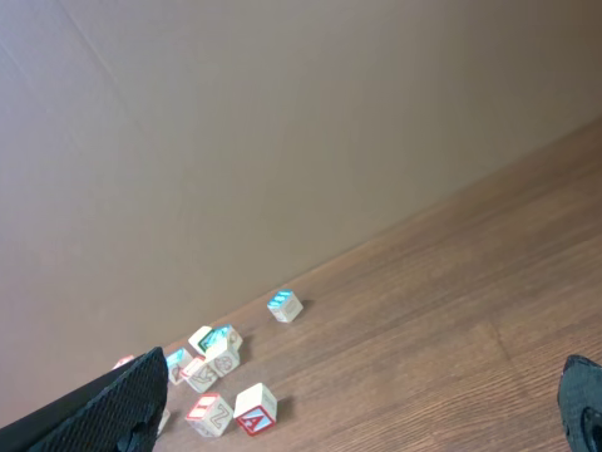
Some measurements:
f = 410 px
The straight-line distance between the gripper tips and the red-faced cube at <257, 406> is 327 mm.
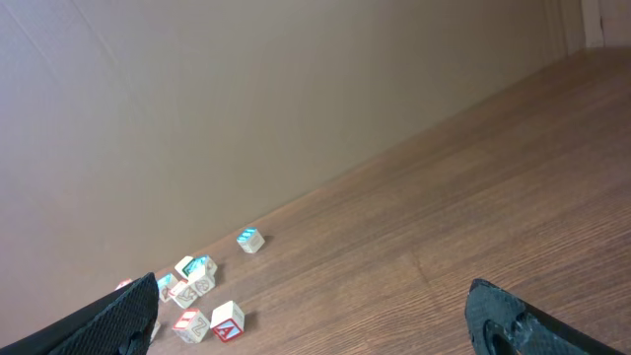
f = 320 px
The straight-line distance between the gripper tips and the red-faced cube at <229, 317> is 327 mm.
